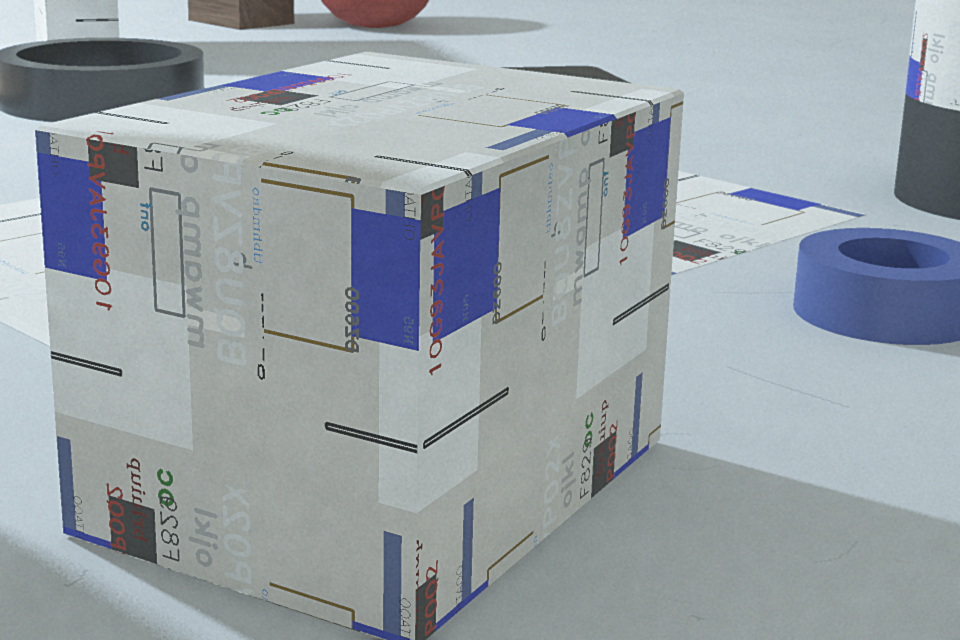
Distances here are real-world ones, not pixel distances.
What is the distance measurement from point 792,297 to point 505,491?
20.4 cm

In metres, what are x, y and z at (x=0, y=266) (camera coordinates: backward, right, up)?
(-0.475, -0.150, 0.017)

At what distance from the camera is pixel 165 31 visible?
944 mm

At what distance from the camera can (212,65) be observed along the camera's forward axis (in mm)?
832

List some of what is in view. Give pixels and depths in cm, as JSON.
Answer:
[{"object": "box", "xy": [356, 324], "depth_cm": 25.4}]

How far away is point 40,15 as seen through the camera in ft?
2.74

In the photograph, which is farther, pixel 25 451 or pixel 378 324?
pixel 25 451

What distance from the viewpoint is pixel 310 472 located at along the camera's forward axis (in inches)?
10.55

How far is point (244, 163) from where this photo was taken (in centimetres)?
25.7

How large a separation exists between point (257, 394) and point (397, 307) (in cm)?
3.6

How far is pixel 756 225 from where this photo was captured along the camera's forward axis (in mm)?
544

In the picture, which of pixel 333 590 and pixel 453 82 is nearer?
pixel 333 590

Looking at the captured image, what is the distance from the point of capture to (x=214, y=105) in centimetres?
30.0

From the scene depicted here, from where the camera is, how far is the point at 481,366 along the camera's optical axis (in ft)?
0.89

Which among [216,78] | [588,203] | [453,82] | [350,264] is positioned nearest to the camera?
[350,264]

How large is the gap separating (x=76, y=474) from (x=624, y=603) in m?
0.11

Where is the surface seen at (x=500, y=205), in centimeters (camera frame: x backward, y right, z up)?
(-26.5, 0.4, 2.0)

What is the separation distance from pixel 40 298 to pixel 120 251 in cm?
18.2
